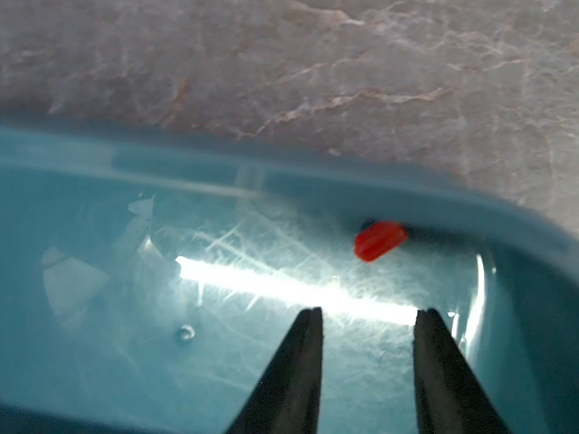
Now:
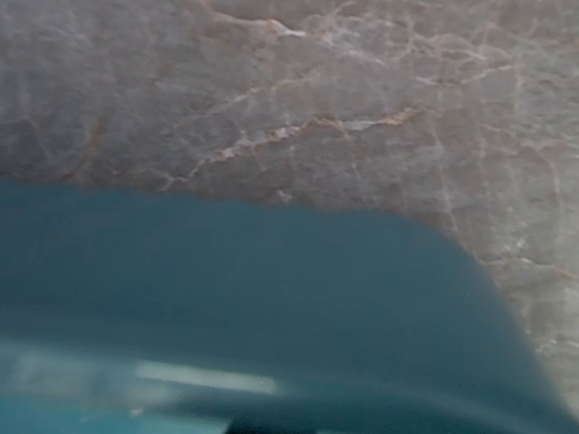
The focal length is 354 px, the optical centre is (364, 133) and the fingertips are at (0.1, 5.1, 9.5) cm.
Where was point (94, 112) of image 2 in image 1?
[183, 74]
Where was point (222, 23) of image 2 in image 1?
[298, 10]
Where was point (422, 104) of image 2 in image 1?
[450, 85]
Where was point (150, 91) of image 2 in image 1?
[232, 60]
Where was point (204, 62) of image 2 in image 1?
[279, 39]
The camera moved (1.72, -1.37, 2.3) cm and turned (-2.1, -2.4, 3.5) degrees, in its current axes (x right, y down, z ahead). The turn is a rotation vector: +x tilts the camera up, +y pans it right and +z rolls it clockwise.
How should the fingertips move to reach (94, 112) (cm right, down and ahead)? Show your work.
In image 1: (183, 74)
Lens distortion: small
Without the rotation = (183, 74) rotated by (2.1, 2.4, -3.5) degrees = (197, 73)
Parallax in x = 197 - 94 = 103 px
Pixels from centre = 197 - 364 = -167 px
Depth = (focal length * move right - pixels from centre * move ahead) / parallax = (354 * 1.72 - (-167) * 2.3) / 103 = (608.88 - (-384.1)) / 103 = 992.98 / 103 = 9.6 cm
Right of the camera = (x - centre x) * depth / focal length = (94 - 364) * 9.6 / 354 = -7.3 cm
Down from the camera = (y - centre y) * depth / focal length = (112 - 133) * 9.6 / 354 = -0.6 cm
From the fingertips = (right, down, depth) - fingertips = (-7.3, -0.6, 9.6) - (0.1, 5.1, 9.5) = (-7.4, -5.7, 0.1) cm
Is that point where the fingertips would close? no
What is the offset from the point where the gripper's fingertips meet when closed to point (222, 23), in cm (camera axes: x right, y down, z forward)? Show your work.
In image 1: (298, 10)
Lens distortion: small
Without the rotation = (298, 10) rotated by (2.1, 2.4, -3.5) degrees = (305, 0)
Parallax in x = 305 - 222 = 83 px
Pixels from centre = 305 - 364 = -59 px
Depth = (focal length * move right - pixels from centre * move ahead) / parallax = (354 * 1.72 - (-59) * 2.3) / 83 = (608.88 - (-135.7)) / 83 = 744.58 / 83 = 9.0 cm
Right of the camera: about -3.6 cm
Down from the camera: about -2.6 cm
From the fingertips = (right, down, depth) - fingertips = (-3.6, -2.6, 9.0) - (0.1, 5.1, 9.5) = (-3.7, -7.7, -0.5) cm
Is that point where the fingertips would close? no
